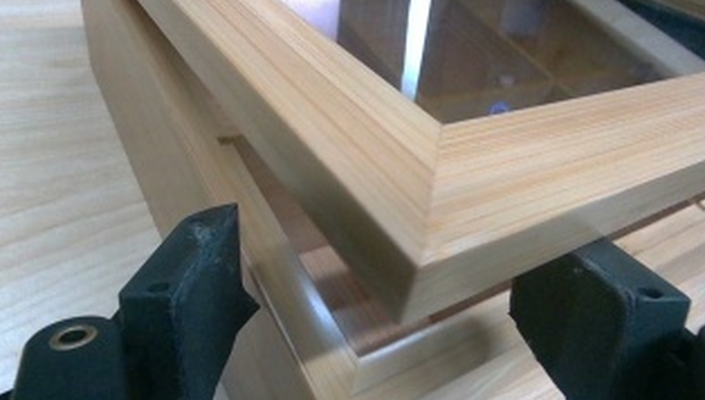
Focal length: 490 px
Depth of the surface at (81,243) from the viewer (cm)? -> 18.0 centimetres
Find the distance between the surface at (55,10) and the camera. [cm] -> 27.7 centimetres
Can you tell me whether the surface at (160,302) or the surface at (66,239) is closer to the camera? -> the surface at (160,302)
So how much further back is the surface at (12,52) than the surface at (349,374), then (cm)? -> 16.2 centimetres
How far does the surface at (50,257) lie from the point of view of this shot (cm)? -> 17.3 centimetres
